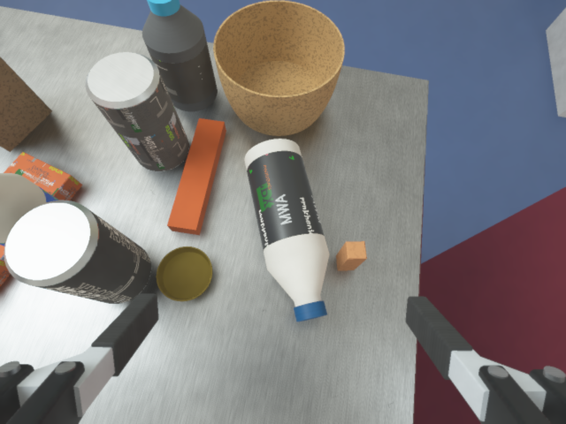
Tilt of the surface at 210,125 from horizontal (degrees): 0
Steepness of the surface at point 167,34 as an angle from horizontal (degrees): 53
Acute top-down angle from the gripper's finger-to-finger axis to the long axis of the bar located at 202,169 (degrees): 82
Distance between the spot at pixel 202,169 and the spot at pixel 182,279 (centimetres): 13
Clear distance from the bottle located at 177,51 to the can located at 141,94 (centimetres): 3
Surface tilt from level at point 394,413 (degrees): 0
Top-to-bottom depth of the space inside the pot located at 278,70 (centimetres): 8
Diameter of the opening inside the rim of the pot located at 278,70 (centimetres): 14
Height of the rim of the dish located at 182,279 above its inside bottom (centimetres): 1
